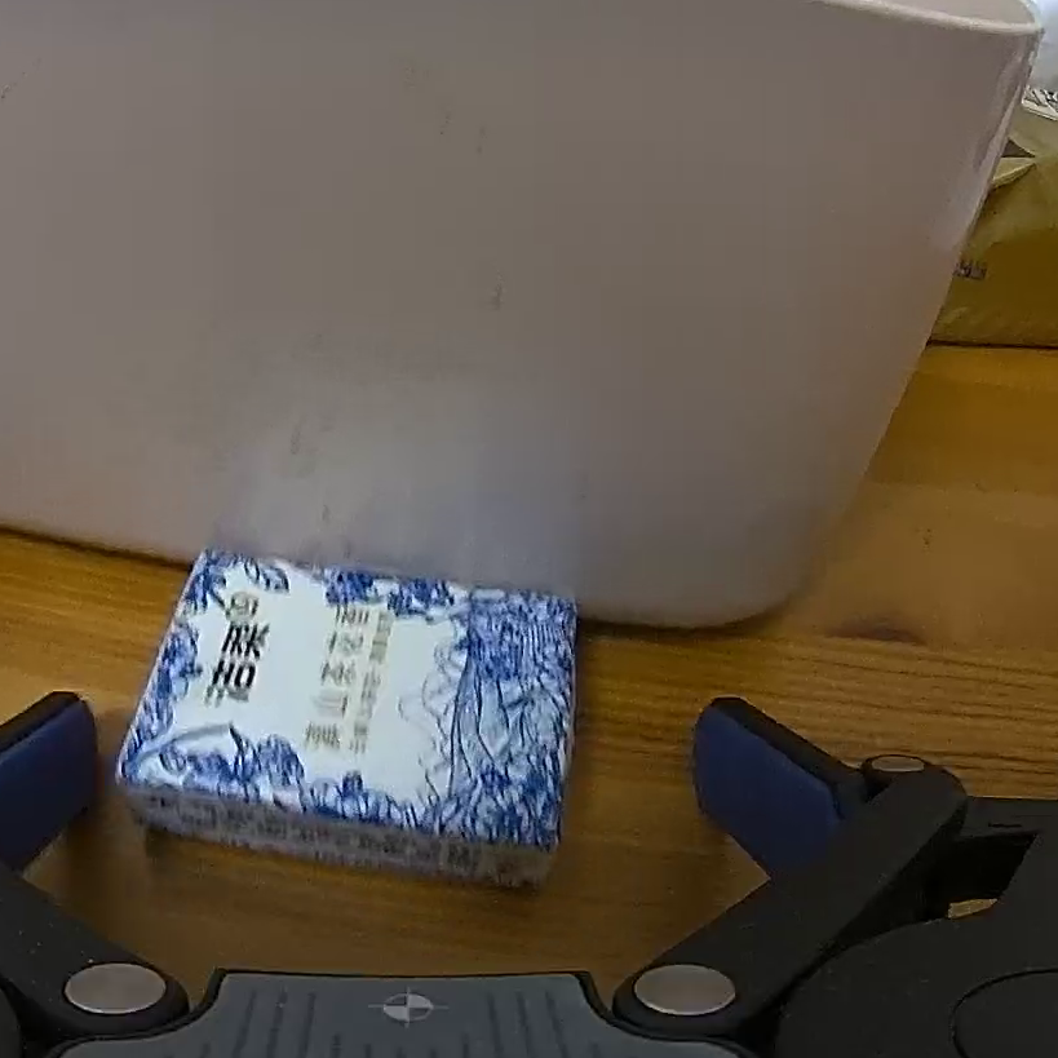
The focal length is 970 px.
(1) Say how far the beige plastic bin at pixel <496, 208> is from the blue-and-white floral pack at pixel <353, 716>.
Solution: Around 0.073 m.
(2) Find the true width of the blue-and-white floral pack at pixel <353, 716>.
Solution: Around 0.063 m.
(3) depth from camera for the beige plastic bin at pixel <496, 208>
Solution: Around 0.105 m.
